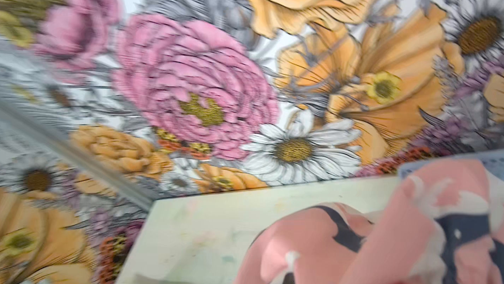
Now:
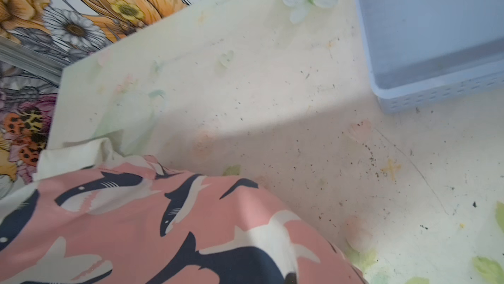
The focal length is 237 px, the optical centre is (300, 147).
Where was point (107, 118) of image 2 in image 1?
[181, 266]
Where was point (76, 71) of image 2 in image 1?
[165, 207]
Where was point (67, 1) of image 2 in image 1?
[185, 171]
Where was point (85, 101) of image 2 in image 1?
[167, 241]
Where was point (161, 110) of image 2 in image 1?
[230, 280]
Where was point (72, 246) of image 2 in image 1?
out of view
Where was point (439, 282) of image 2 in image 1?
out of view
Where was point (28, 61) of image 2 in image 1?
[135, 194]
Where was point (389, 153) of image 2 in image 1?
out of view
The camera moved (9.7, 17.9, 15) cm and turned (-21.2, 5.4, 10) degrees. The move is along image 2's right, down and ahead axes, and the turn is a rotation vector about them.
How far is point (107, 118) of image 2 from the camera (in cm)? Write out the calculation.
Match in image 1: (181, 266)
Lens distortion: small, but non-square pixels can throw off triangulation
Depth by eye ≈ 56.1 cm
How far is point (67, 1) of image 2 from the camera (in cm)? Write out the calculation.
Match in image 1: (185, 171)
Lens distortion: small, but non-square pixels can throw off triangulation
Depth by eye ≈ 53.5 cm
